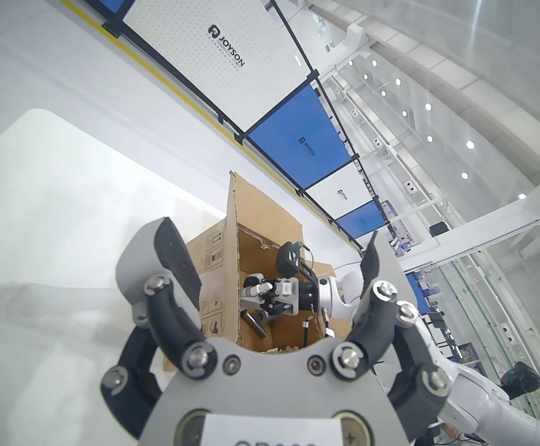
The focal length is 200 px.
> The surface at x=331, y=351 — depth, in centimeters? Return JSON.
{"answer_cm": 6.0}
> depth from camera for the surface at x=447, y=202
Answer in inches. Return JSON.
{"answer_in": 210.5}
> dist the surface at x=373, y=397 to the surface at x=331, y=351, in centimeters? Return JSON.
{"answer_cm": 1.5}
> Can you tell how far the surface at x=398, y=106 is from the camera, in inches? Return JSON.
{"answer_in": 246.9}
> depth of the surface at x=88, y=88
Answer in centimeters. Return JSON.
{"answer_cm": 113.3}
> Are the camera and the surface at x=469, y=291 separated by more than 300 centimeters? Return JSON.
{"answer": true}
